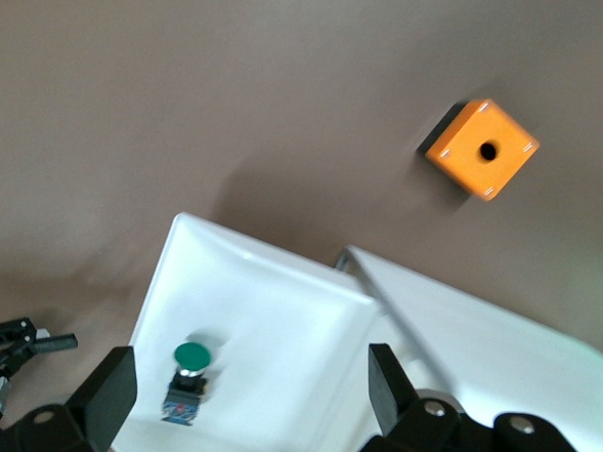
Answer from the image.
- In the camera view, which horizontal direction from the button at [188, 370] is the gripper in?
= right
- Will a move to the left bring the gripper farther from the cube at [482, 148]?
= Yep
- Using the cube at [482, 148] as the anchor, say whether the drawer at [255, 298] is right or left of it in the image.
= left
- Is the button at [188, 370] down or up from the drawer at [255, 298], going by the image?
= down
- Image question: is the cube at [482, 148] up or down from the drawer at [255, 298]?
= up
